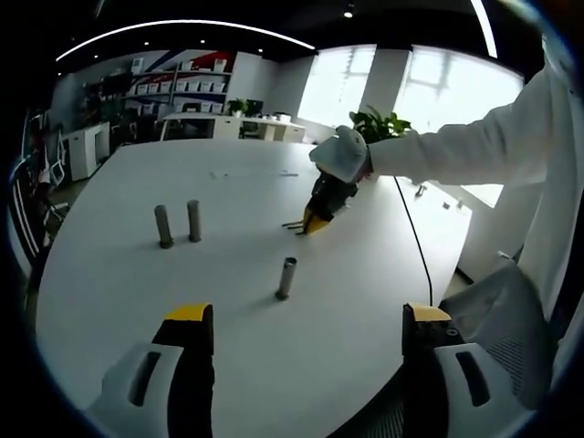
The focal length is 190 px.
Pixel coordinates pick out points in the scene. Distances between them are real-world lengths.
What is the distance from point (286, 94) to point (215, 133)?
9.214ft

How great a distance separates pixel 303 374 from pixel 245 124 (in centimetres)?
475.2

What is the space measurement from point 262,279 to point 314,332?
100 mm

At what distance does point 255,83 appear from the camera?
436.9 centimetres

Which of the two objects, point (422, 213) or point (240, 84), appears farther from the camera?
point (240, 84)

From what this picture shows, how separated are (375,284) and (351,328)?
10.5 centimetres

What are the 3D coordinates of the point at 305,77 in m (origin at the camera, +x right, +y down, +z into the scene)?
(0.018, -3.458, 3.623)

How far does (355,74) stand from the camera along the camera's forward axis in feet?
8.71

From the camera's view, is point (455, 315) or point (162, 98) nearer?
point (455, 315)

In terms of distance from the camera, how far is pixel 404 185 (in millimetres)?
1077

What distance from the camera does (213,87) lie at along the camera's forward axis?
146.77 inches

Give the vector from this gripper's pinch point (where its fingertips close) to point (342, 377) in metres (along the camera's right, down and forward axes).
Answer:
(0.038, 0.107, 0.041)

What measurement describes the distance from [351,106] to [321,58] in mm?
1699

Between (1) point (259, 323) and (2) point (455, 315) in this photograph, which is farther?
(2) point (455, 315)

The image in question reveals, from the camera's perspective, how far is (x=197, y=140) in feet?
2.75

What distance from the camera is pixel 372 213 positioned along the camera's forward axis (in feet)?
1.77

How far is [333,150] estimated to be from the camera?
0.817 feet

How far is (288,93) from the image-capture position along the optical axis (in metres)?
4.16

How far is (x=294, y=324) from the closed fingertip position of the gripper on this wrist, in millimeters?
111

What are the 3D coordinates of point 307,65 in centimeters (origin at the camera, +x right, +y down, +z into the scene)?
(8.3, -378.8, 349.4)

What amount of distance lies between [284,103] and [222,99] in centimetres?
173.4

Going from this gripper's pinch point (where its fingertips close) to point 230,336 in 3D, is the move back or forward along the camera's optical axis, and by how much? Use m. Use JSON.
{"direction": "forward", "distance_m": 0.056}

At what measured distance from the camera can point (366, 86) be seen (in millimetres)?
2439

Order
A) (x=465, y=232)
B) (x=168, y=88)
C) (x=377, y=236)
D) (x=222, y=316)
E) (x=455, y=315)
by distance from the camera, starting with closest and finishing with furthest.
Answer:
(x=222, y=316) < (x=455, y=315) < (x=377, y=236) < (x=465, y=232) < (x=168, y=88)

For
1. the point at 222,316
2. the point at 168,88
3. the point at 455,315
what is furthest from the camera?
the point at 168,88

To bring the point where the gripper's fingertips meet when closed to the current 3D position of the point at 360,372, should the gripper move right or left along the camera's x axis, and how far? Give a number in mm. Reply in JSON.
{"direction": "right", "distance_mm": 60}

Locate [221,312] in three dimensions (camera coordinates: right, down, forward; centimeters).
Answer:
(-9.7, 10.4, 19.3)
